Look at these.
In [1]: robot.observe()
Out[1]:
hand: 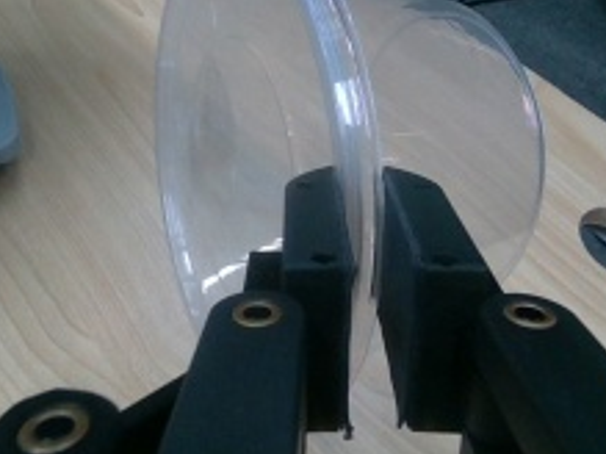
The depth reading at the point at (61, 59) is 369 mm.
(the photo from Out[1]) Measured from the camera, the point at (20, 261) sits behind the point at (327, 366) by 202 mm.
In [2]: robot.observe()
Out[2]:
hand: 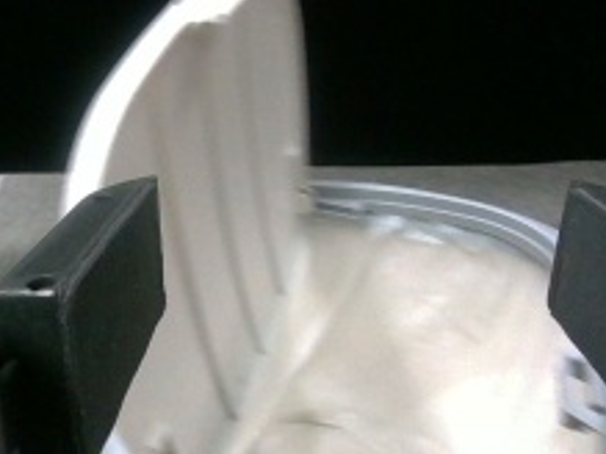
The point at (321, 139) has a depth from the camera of 1452 mm.
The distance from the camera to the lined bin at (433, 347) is 354 mm.
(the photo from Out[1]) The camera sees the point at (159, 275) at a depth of 290 mm.
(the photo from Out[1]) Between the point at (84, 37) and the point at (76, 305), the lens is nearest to the point at (76, 305).
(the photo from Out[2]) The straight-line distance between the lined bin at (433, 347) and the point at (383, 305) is 40 mm.
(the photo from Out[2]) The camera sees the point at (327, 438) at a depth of 418 mm.
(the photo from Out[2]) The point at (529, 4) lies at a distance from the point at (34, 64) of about 1034 mm.
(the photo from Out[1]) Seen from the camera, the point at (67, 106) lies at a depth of 346 mm.
